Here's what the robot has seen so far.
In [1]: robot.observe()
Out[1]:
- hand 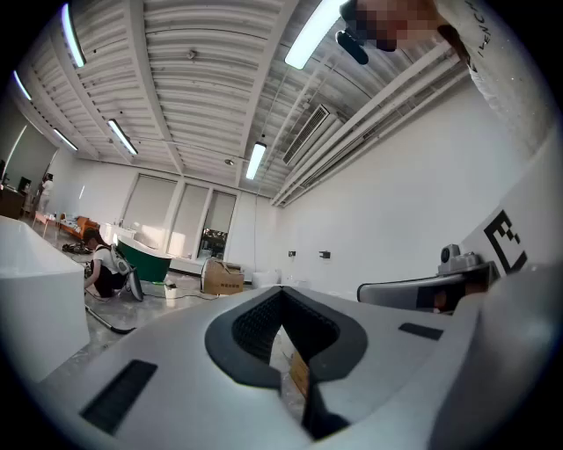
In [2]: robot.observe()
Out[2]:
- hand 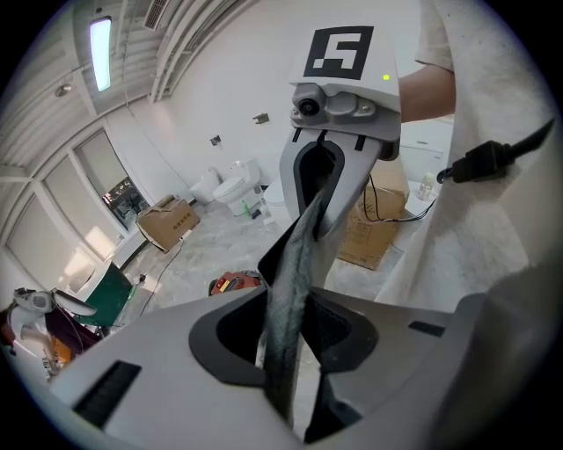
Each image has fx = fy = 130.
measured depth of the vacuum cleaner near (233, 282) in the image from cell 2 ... 0.55 m
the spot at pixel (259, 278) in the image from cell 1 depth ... 3.05 m
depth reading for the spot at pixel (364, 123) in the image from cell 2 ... 0.10 m
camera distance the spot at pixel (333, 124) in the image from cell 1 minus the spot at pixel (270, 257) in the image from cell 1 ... -2.42 m
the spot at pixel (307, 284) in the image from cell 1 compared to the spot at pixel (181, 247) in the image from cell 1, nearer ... The spot at pixel (307, 284) in the image from cell 1
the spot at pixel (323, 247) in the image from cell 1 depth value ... 2.14 m
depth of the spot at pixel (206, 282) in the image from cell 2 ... 1.14 m
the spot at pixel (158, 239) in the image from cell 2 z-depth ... 1.56 m
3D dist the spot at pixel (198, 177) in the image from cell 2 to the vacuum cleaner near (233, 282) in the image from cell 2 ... 3.20 m
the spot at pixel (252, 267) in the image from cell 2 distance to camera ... 1.15 m
